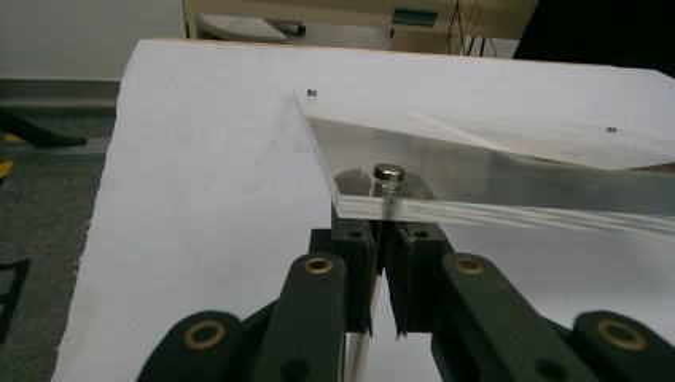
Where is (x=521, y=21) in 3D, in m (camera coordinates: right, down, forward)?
(0.807, -0.748, 1.508)

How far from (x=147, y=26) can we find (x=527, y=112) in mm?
1203

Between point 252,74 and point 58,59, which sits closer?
point 252,74

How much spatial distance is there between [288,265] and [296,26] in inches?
86.22

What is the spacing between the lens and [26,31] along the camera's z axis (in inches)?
39.72

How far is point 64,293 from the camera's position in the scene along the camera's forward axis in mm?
764

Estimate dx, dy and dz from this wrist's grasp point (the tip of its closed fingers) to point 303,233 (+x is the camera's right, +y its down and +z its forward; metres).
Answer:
(-0.029, 0.016, 0.080)

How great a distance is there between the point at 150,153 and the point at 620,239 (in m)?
0.32

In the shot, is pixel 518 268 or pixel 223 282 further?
pixel 518 268

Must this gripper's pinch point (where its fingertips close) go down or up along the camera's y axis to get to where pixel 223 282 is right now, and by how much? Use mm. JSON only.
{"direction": "down", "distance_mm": 36}

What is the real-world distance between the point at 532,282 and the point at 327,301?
0.18 meters

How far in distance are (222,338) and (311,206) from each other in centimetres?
15.4

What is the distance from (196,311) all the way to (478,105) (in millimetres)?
322

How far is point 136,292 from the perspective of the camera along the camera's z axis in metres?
0.15

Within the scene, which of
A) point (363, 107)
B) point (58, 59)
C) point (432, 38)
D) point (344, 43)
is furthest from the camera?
point (344, 43)

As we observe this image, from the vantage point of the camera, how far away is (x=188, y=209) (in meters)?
0.19

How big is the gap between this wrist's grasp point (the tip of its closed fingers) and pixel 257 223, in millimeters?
97

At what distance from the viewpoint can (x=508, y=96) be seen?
0.39 m

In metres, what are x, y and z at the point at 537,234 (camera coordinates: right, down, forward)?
(0.131, 0.029, 0.226)

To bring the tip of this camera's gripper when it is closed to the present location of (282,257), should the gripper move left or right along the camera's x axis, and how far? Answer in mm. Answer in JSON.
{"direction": "left", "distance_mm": 38}

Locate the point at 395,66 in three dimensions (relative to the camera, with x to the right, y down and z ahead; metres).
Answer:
(0.066, -0.143, 0.394)

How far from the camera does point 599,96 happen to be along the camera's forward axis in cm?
44.3

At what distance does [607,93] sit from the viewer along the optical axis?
0.46m

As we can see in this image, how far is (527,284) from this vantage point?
0.19 metres

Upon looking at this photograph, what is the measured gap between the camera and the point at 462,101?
1.169 feet

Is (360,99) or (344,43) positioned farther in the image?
(344,43)

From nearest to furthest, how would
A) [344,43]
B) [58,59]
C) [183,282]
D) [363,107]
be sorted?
[183,282], [363,107], [58,59], [344,43]
